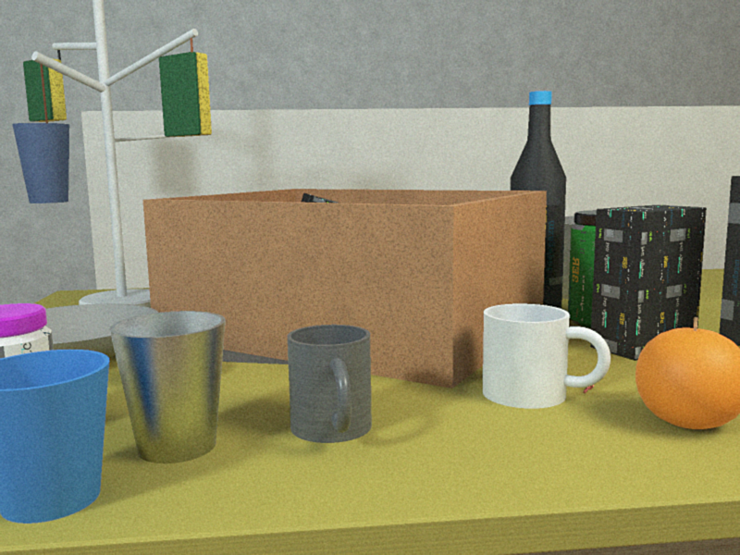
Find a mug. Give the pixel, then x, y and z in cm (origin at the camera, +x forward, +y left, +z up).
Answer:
(533, 355), at (56.3, -13.9, -6.6)

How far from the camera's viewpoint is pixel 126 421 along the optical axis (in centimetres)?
55.7

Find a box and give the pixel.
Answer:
[646,274]

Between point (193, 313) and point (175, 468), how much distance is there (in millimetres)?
120

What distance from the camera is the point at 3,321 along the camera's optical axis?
486mm

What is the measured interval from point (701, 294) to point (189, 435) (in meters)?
0.854

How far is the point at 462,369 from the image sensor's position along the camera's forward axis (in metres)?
0.641

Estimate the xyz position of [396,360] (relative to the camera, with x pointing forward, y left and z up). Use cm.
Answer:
(64.8, -2.6, -8.1)

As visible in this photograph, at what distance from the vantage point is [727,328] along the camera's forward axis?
0.682 metres

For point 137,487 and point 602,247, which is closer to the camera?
point 137,487

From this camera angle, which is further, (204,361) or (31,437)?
(204,361)

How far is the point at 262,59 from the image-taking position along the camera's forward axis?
3.088 metres

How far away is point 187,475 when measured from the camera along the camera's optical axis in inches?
18.02

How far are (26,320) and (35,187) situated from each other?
1.592 ft

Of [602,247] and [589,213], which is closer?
[602,247]

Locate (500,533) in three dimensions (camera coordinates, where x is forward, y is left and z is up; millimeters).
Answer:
(404, -80, -156)

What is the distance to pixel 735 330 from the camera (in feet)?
2.213

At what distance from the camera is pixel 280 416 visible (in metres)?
0.562

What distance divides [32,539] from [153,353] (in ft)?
0.426
